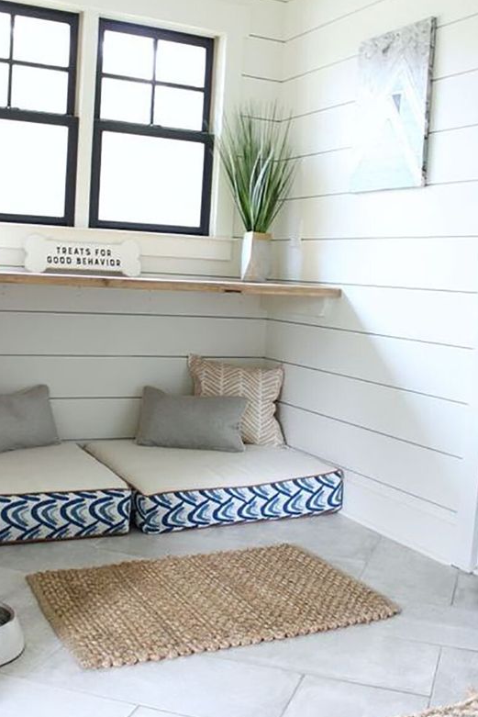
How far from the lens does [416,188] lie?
3533 millimetres

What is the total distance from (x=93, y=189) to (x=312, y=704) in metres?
2.65

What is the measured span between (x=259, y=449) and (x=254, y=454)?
0.41 feet

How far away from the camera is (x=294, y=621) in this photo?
2.70 metres

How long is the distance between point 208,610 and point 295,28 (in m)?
2.87

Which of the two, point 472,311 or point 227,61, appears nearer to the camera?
point 472,311

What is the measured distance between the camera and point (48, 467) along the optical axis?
11.8ft

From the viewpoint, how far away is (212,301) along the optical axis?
4482mm

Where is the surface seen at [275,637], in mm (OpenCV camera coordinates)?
(104, 790, 2584)

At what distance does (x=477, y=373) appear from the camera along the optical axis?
3221 mm

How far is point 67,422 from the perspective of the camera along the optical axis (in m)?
4.19

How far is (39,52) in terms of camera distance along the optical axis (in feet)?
13.3

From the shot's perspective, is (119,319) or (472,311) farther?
(119,319)

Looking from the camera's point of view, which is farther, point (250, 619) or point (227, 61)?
point (227, 61)

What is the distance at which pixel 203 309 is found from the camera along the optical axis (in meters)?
4.47

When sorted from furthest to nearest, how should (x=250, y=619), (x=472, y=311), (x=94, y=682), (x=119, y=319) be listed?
1. (x=119, y=319)
2. (x=472, y=311)
3. (x=250, y=619)
4. (x=94, y=682)

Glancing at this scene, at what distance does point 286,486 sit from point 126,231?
4.51ft

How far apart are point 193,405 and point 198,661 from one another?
71.6 inches

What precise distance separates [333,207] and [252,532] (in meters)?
1.47

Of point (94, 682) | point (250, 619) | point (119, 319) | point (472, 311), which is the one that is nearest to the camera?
point (94, 682)

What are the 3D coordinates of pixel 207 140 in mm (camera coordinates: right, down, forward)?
(-149, -1035, 4414)

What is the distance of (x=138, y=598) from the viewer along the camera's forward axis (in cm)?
280

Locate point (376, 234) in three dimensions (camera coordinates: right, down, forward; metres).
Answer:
(0.56, -0.51, 3.78)
